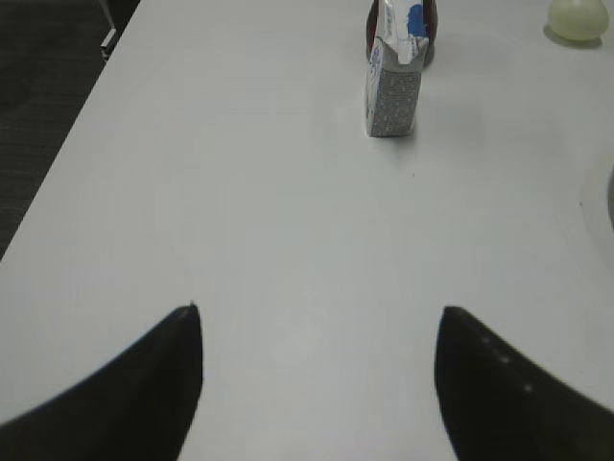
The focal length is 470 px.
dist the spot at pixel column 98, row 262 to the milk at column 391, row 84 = 25.8cm
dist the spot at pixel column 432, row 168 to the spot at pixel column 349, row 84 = 12.3cm
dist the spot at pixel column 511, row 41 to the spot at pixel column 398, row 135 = 19.5cm
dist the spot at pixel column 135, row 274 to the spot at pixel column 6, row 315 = 8.5cm
